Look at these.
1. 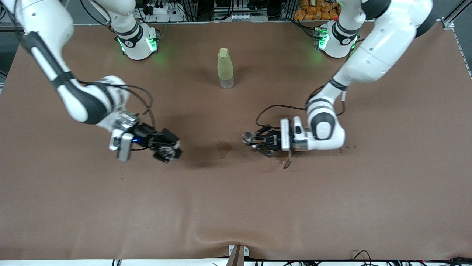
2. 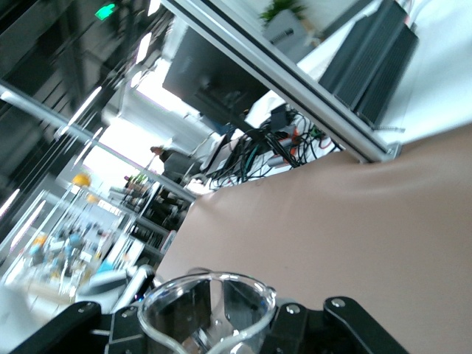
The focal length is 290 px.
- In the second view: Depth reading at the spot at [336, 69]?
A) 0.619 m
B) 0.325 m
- A) 0.619 m
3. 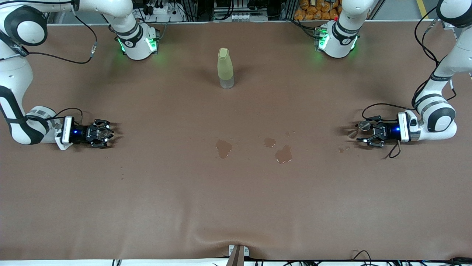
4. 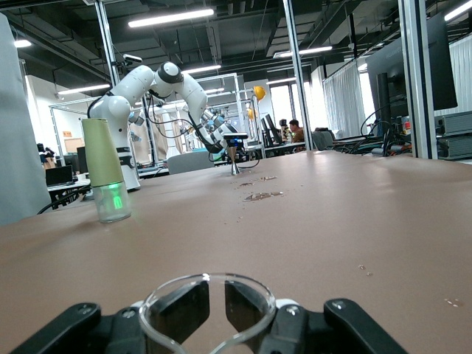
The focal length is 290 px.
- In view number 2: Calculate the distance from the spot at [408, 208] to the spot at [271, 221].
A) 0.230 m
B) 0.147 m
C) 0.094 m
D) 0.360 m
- D) 0.360 m
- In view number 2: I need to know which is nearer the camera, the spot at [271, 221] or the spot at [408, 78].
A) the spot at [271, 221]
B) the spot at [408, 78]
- B) the spot at [408, 78]
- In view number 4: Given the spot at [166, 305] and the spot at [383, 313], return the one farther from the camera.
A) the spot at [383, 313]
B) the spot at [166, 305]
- A) the spot at [383, 313]
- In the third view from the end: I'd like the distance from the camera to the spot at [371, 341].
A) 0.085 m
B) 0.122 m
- A) 0.085 m
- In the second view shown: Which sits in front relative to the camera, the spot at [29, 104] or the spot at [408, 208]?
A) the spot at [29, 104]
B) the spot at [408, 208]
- B) the spot at [408, 208]
